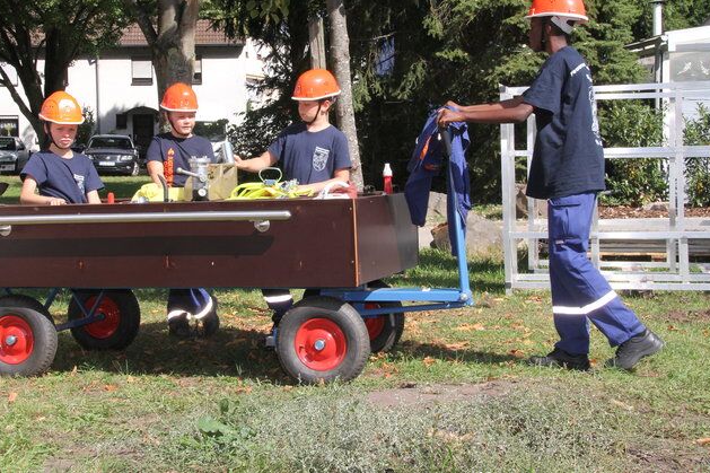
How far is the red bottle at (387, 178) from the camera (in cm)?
644.1
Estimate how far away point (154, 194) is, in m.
6.621
